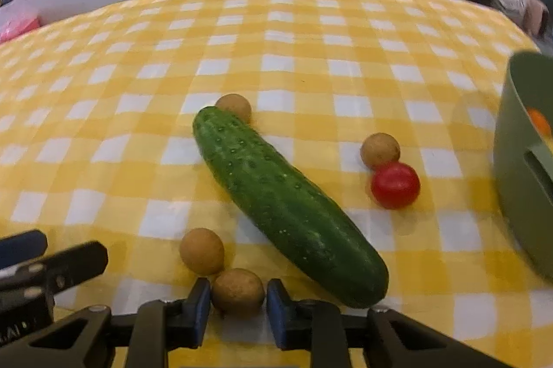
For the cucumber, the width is 1.4 inches.
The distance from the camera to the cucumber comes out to 5.8 inches.
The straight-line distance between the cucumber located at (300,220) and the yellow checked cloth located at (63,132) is 9.3 inches.
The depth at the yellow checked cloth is 10.4 inches.
